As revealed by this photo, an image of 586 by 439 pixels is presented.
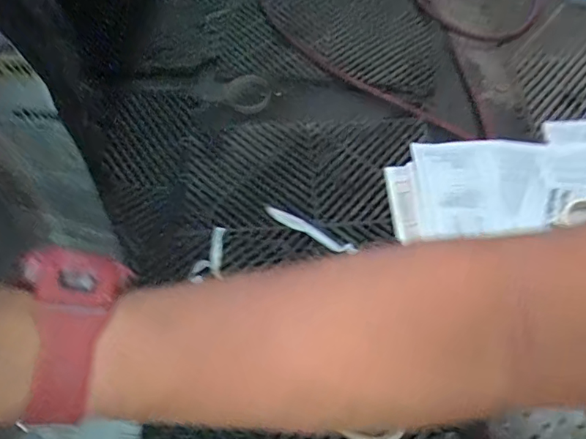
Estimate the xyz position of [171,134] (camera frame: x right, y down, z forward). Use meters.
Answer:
(-0.199, -0.140, 0.832)

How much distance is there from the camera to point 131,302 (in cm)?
21.8

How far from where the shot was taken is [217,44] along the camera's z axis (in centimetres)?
92.7

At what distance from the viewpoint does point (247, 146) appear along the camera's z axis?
0.824 meters

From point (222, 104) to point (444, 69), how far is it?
402 millimetres

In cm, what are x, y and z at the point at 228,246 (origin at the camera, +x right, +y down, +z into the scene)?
(-9.2, 3.8, 72.2)

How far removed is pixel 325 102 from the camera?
2.821 feet

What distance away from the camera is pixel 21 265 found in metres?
0.220

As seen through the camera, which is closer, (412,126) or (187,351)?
(187,351)

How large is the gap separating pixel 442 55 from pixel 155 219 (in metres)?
0.586

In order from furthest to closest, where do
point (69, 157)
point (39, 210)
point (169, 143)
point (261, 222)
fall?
point (169, 143), point (261, 222), point (39, 210), point (69, 157)

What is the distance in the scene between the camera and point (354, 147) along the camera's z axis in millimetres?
824

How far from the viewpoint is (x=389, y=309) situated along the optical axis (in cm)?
23.0

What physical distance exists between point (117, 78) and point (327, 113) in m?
0.365

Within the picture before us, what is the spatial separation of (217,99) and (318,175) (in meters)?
0.235

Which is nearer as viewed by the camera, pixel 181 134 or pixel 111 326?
pixel 111 326

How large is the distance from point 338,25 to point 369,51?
0.085 m

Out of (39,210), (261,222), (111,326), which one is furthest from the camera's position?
(261,222)

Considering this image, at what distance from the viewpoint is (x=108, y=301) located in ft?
0.703

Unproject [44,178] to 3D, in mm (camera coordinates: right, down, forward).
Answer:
(-157, -26, 320)

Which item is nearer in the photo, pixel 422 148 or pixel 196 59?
pixel 422 148

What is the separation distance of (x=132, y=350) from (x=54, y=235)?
19.6 centimetres

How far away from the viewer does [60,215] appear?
351 millimetres
